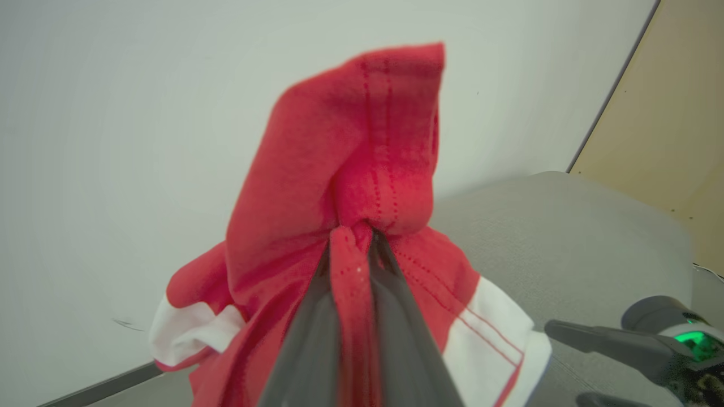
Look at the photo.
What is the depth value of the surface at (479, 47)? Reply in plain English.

The image puts the surface at (479, 47) at a depth of 65.4 centimetres.

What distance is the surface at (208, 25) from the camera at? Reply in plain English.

The distance from the camera to the surface at (208, 25) is 31.8 centimetres.

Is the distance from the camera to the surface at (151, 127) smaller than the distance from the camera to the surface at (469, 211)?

yes

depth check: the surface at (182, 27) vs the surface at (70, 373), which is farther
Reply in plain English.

Between the surface at (182, 27) and the surface at (70, 373), the object deeper in the scene is the surface at (70, 373).

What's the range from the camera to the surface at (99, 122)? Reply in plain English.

The z-distance from the camera to the surface at (99, 122) is 29.9 centimetres.

